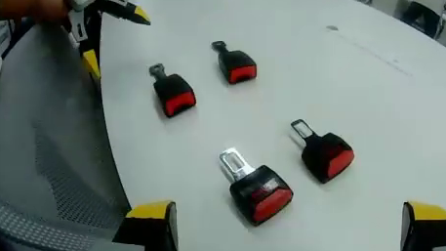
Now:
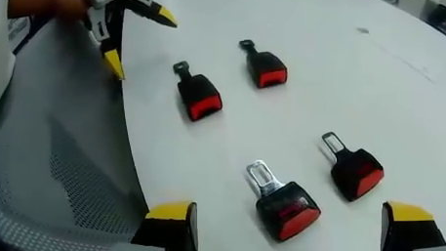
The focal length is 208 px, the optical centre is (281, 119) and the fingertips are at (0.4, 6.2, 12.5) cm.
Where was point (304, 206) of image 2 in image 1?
[277, 188]
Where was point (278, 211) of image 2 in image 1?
[251, 192]
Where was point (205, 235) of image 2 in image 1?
[183, 224]
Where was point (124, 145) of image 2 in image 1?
[104, 142]
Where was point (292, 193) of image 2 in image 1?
[264, 177]
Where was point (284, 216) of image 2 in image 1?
[257, 196]
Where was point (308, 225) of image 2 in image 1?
[283, 206]
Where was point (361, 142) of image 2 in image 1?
[330, 128]
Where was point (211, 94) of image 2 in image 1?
[185, 90]
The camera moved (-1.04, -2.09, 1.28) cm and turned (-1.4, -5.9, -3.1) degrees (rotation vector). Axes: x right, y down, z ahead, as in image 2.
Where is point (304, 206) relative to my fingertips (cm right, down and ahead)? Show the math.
Match in image 1: (277, 188)
Lens distortion: too large to triangulate
Estimated depth ≈ 18.2 cm
Right of the camera ≈ 2.2 cm
Down from the camera ≈ 8.2 cm
Offset = (right, down, depth) - fingertips = (2.2, 8.2, 18.2) - (0.4, 6.2, 12.5) = (1.8, 2.0, 5.7) cm
If I closed now, would that point be between the fingertips? no
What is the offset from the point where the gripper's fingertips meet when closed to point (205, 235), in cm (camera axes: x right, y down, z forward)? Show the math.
Match in image 1: (183, 224)
Lens distortion: too large to triangulate
Estimated depth ≈ 17.3 cm
Right of the camera ≈ -7.5 cm
Down from the camera ≈ 11.6 cm
Offset = (right, down, depth) - fingertips = (-7.5, 11.6, 17.3) - (0.4, 6.2, 12.5) = (-7.9, 5.4, 4.8) cm
If I closed now, would that point be between the fingertips? no
